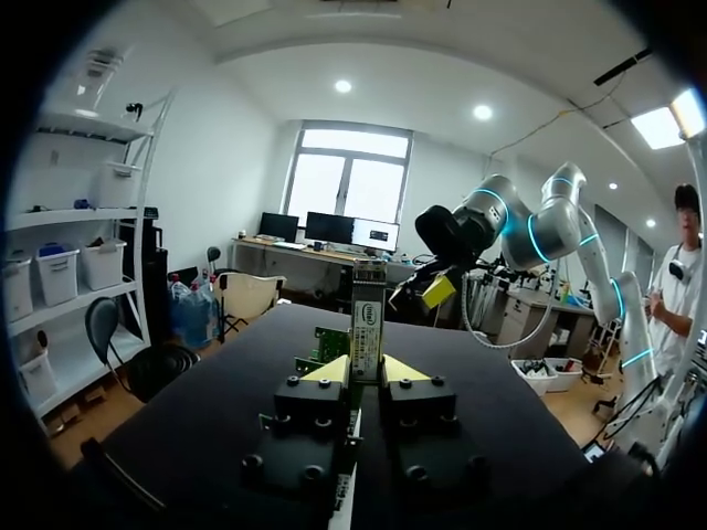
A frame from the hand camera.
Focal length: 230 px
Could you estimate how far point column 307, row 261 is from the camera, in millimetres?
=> 3138 mm
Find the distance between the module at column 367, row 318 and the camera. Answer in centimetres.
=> 11.1 cm
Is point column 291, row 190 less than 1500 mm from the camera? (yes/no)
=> no
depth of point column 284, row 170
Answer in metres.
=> 3.170 m
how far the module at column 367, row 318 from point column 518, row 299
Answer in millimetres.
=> 2102 mm
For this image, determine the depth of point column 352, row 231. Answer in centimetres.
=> 290.4 cm
